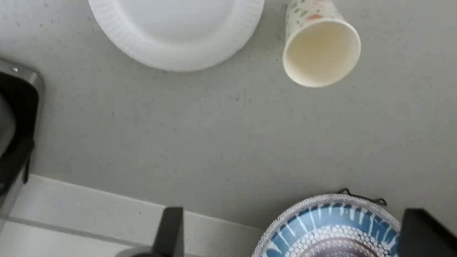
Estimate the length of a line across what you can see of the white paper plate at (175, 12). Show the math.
True span ≈ 20.5 cm
Opposite edges: (99, 25), (257, 25)
Span in pixels = 257 - 99 = 158 px
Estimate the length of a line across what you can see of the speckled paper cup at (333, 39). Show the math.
True span ≈ 8.3 cm
Opposite edges: (285, 35), (360, 42)
Span in pixels = sqrt((360 - 285)^2 + (42 - 35)^2) = 75 px
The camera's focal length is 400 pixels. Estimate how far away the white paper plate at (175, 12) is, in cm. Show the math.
Distance from the camera = focal length * true span / span in pixels = 400 * 20.5 / 158 = 51.9 cm
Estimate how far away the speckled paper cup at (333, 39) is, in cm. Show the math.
Distance from the camera = focal length * true span / span in pixels = 400 * 8.3 / 75 = 44.3 cm
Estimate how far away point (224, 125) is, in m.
0.676
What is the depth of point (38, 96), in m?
0.585
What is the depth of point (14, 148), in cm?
62.1
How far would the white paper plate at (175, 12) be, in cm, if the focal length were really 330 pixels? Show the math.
Distance from the camera = focal length * true span / span in pixels = 330 * 20.5 / 158 = 42.8 cm
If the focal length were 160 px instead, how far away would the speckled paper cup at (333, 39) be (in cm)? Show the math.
Distance from the camera = focal length * true span / span in pixels = 160 * 8.3 / 75 = 17.7 cm
